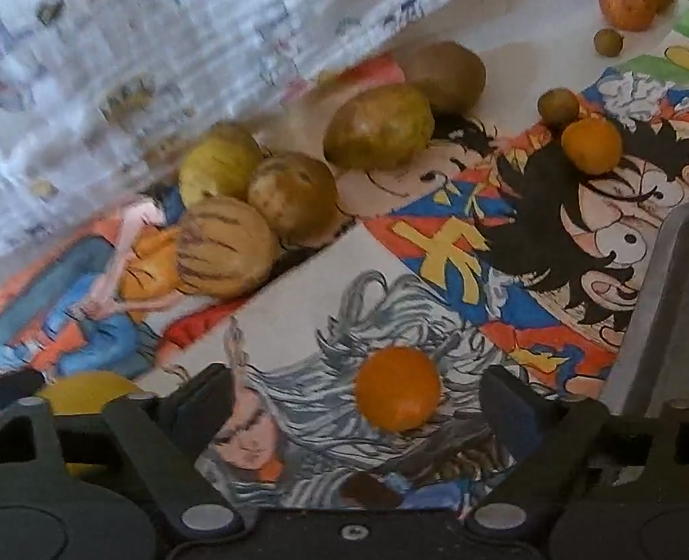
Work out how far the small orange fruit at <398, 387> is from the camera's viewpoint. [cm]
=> 18.5 centimeters
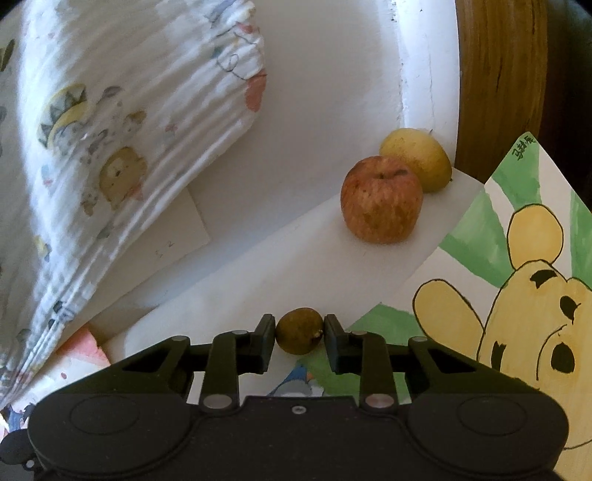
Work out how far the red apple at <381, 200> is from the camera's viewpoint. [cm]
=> 17.4 centimeters
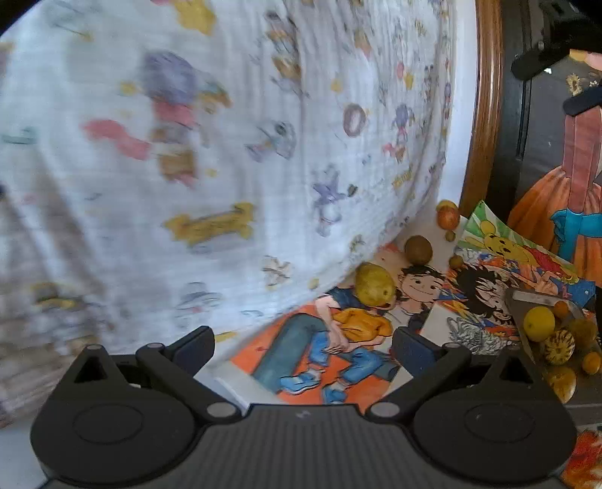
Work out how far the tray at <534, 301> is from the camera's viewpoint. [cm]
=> 38.8 centimeters
